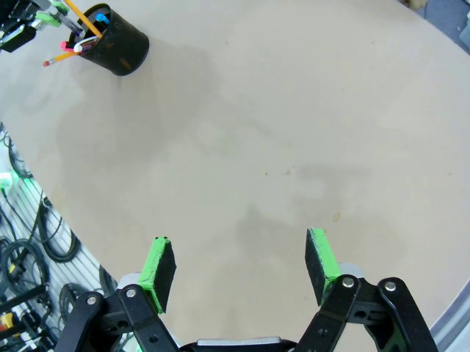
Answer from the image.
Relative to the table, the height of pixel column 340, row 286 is 23 centimeters.
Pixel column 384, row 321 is 23 centimeters above the table.
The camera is 32 centimeters above the table.
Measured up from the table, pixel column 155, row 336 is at 26 centimeters.
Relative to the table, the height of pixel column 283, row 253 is 0 centimeters.
